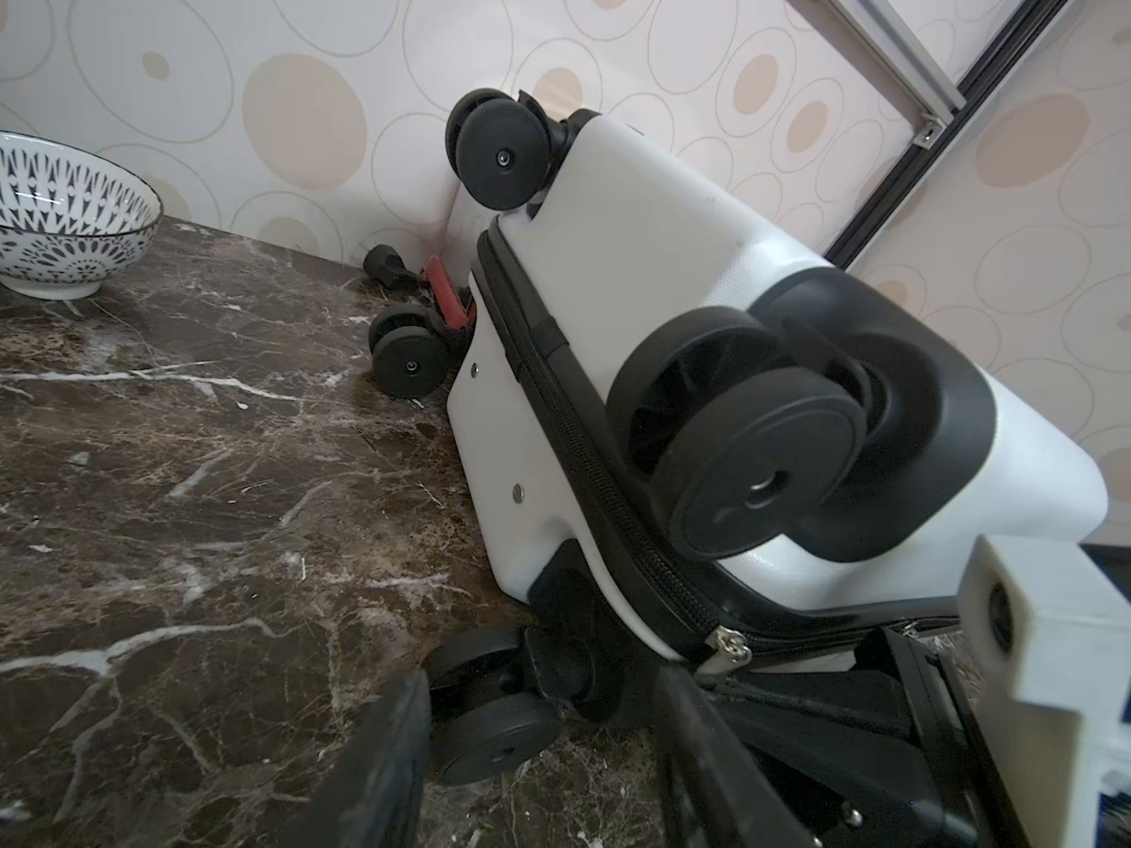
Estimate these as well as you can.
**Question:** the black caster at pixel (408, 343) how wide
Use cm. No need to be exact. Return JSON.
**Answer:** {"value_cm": 5}

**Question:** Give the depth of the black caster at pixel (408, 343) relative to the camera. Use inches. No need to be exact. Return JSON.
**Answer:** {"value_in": 13}

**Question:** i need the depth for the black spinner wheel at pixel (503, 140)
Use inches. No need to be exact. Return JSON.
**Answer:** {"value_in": 10}

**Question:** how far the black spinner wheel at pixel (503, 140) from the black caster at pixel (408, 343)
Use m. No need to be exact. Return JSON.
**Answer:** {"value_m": 0.14}

